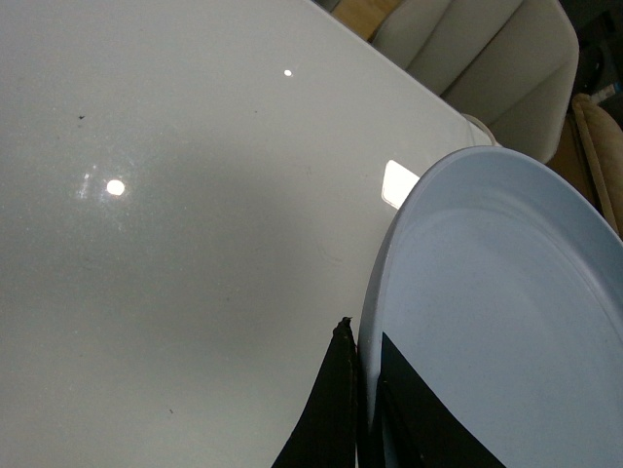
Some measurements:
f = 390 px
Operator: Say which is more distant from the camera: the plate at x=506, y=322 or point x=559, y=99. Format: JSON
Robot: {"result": "point x=559, y=99"}
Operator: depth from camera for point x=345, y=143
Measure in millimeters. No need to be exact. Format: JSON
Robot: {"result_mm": 497}
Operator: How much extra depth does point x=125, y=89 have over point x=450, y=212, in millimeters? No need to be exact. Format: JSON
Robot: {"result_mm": 205}
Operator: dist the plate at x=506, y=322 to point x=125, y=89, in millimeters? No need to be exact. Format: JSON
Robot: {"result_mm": 368}
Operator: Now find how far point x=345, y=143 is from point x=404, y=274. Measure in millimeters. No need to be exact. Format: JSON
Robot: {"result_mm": 388}
